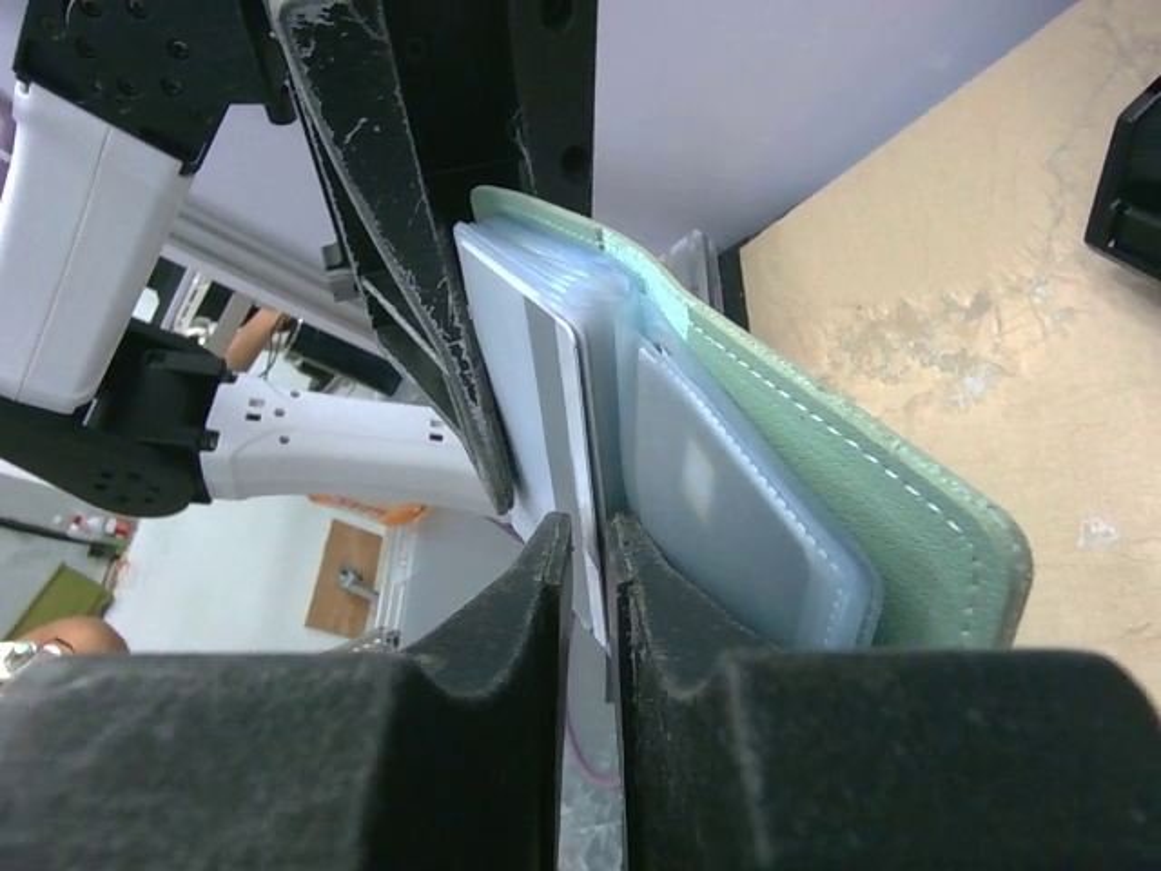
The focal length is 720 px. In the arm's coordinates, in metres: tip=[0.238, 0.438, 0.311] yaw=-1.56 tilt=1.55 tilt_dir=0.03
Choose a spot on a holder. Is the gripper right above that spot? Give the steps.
Holder: pixel (871, 472)
Spot straight below the gripper: (1103, 749)
Error right in the picture: about 0.068 m (measured in the arm's xy plane; from this camera angle, the point appears left of the landing spot)
Error up in the picture: about -0.030 m (measured in the arm's xy plane; from this camera angle, the point appears above the landing spot)
Picture right, in the arm's axes = (cos(yaw), sin(yaw)) = (cos(-1.56), sin(-1.56)) = (0.011, -1.000)
Picture up, in the arm's axes = (-sin(yaw), cos(yaw)) = (1.000, 0.011)
Move = error right * picture right + error up * picture up = 0.068 * (0.011, -1.000) + (-0.030) * (1.000, 0.011) = (-0.029, -0.068) m
New position = tip + move = (0.238, 0.438) + (-0.029, -0.068) = (0.209, 0.370) m
Distance to move = sqrt((-0.029)^2 + (-0.068)^2) = 0.074 m
Lined up (within 0.02 m)? 0.074 >= 0.02, so no
